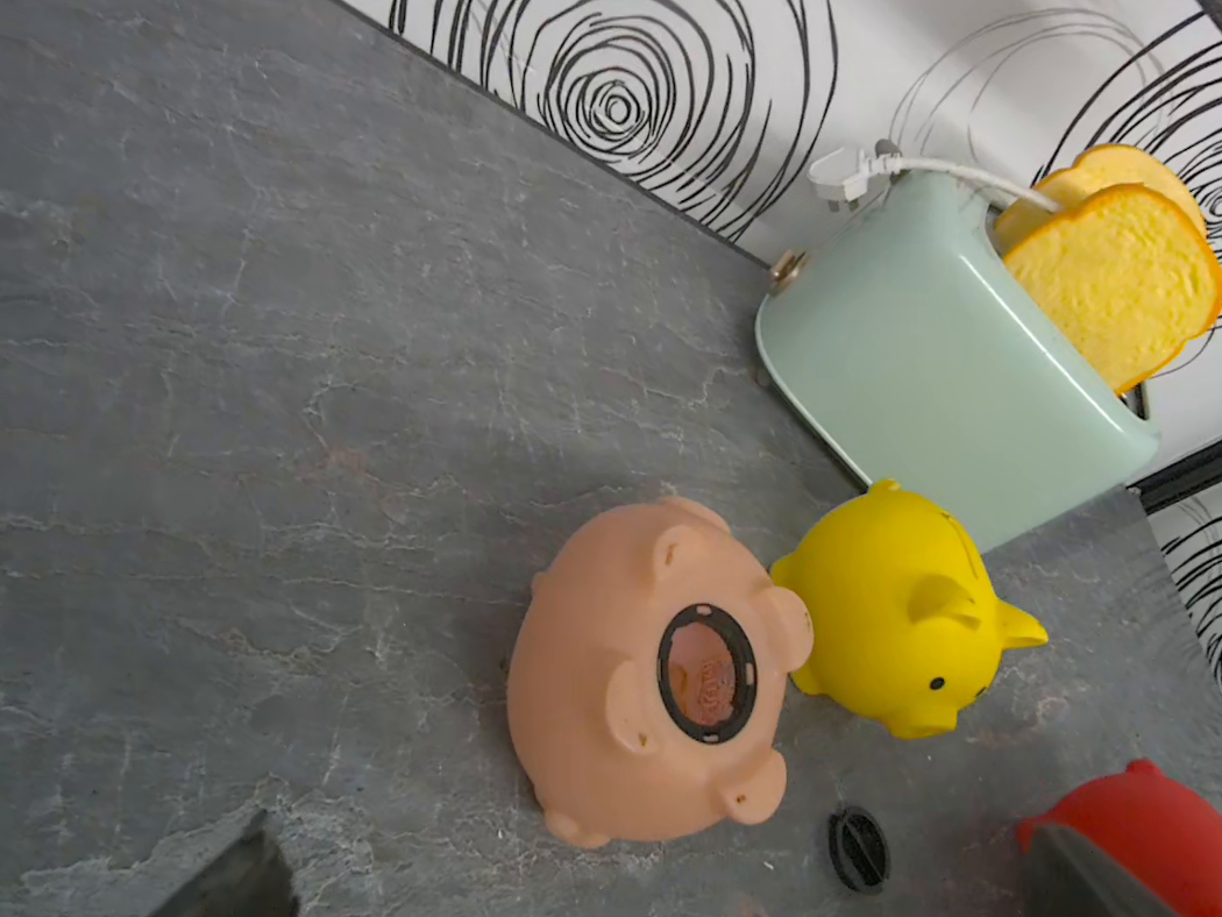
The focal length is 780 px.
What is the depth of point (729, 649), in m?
0.286
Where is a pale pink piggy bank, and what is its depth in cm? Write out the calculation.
Pixel: (663, 637)
Edge pixels: (508, 697), (811, 642)
Size in pixels = √((811 - 508)² + (697 - 642)²) = 308 px
True size ≈ 11.2 cm
Depth = focal length × true size / size in pixels = 780 × 11.2 / 308 = 28.4 cm
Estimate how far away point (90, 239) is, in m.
0.317
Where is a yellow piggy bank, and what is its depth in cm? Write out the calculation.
Pixel: (888, 578)
Edge pixels: (813, 692), (972, 544)
Size in pixels = √((972 - 813)² + (692 - 544)²) = 217 px
True size ≈ 10.9 cm
Depth = focal length × true size / size in pixels = 780 × 10.9 / 217 = 39.2 cm
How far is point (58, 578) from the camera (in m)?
0.255
